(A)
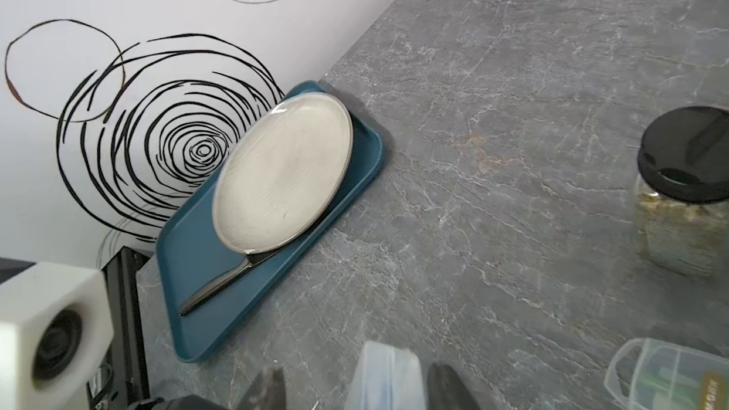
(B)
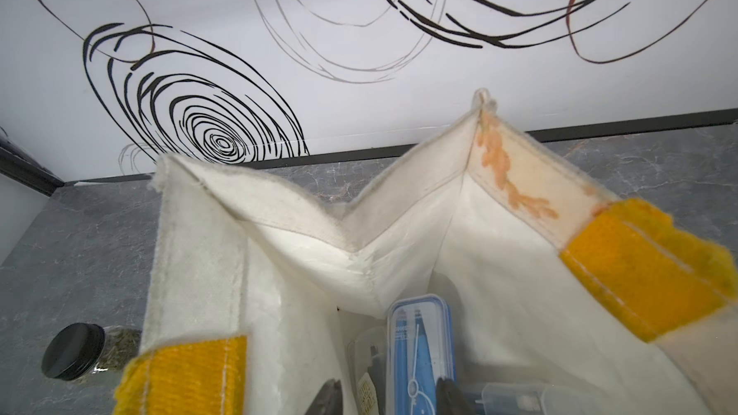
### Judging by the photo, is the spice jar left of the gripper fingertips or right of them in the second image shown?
left

